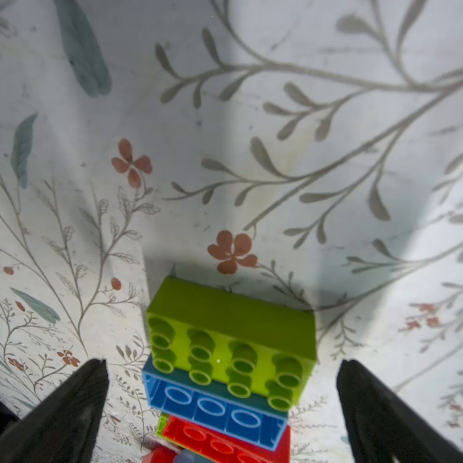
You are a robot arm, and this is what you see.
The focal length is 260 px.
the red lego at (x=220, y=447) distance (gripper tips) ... 8 cm.
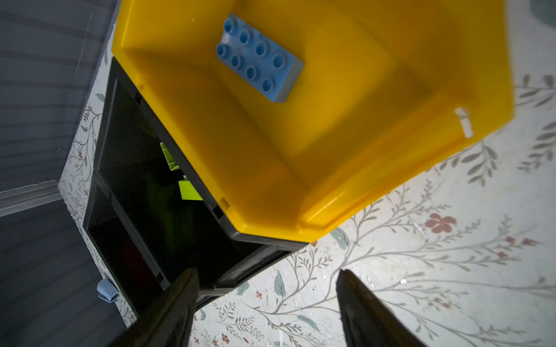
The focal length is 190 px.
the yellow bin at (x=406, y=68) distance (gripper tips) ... 14 cm.
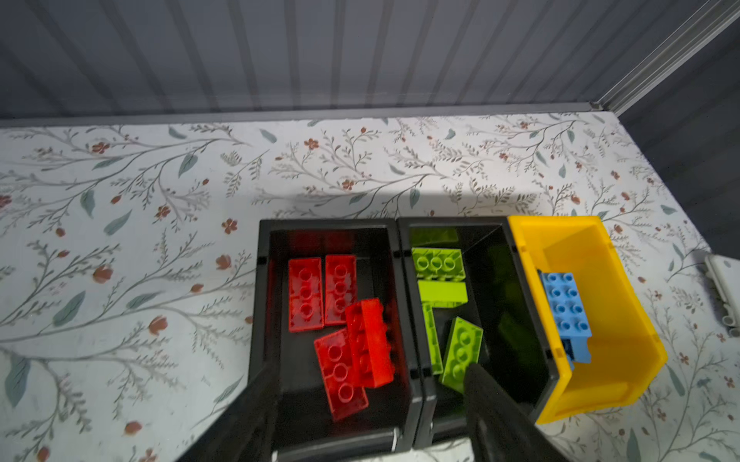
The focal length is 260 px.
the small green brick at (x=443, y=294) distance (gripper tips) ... 19 cm.
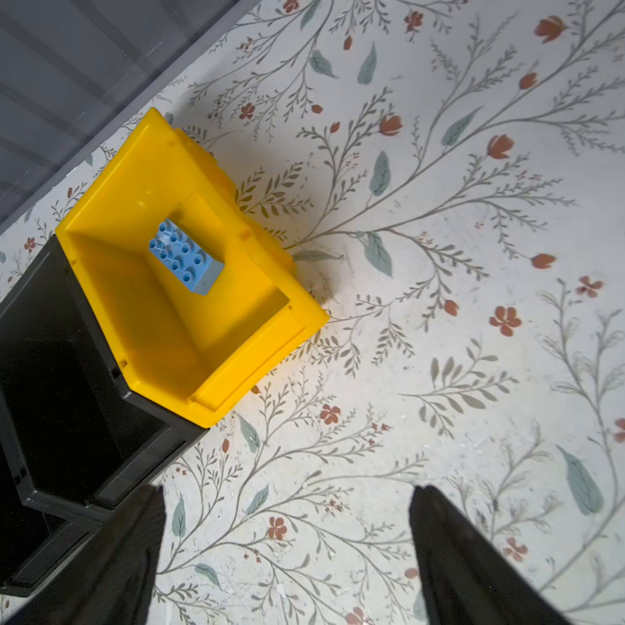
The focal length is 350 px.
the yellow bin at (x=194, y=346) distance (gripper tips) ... 22 cm.
